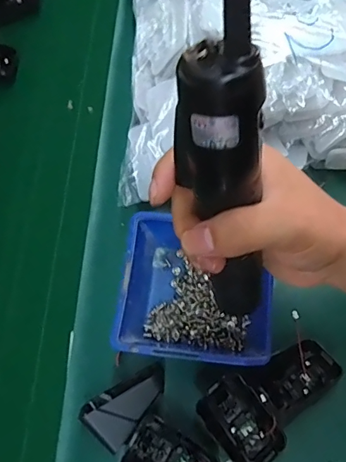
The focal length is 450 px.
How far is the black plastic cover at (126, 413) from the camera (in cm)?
35.9
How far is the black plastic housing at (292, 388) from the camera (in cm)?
36.6
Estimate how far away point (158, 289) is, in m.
0.358
